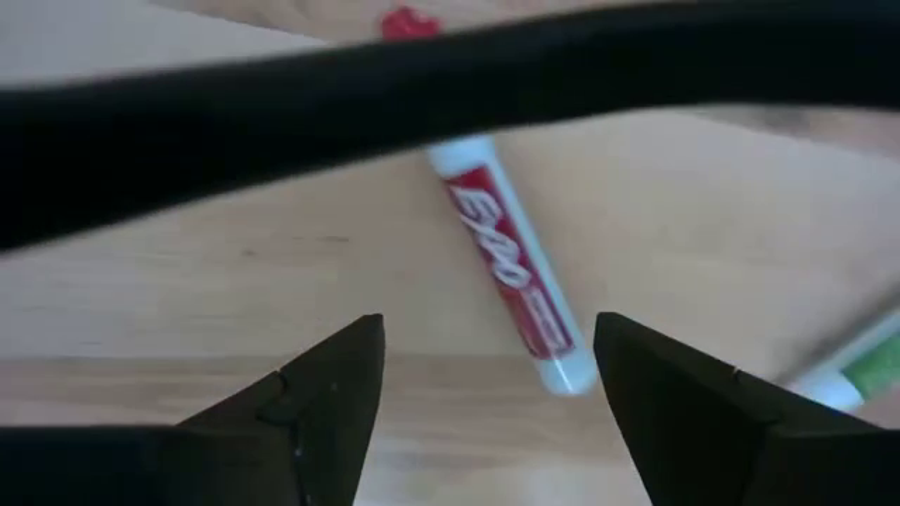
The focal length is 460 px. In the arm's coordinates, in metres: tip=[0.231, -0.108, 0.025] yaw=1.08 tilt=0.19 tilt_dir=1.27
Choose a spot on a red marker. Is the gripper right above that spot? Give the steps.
Red marker: at (509, 276)
Where the gripper would land: (461, 279)
Gap right in the image: about 0.013 m
Gap up in the image: about 0.003 m
Image right, in the arm's axes = (cos(yaw), sin(yaw)) = (cos(1.08), sin(1.08)) = (0.471, 0.882)
Image up, in the arm's axes = (-sin(yaw), cos(yaw)) = (-0.882, 0.471)
Move = gap right * image right + gap up * image up = 0.013 * (0.471, 0.882) + 0.003 * (-0.882, 0.471) = (0.003, 0.013) m
Target = tip + move = (0.231, -0.108) + (0.003, 0.013) = (0.234, -0.095) m
Distance to move = sqrt(0.003^2 + 0.013^2) = 0.013 m
Lined up (within 0.02 m)? 0.013 < 0.02, so yes
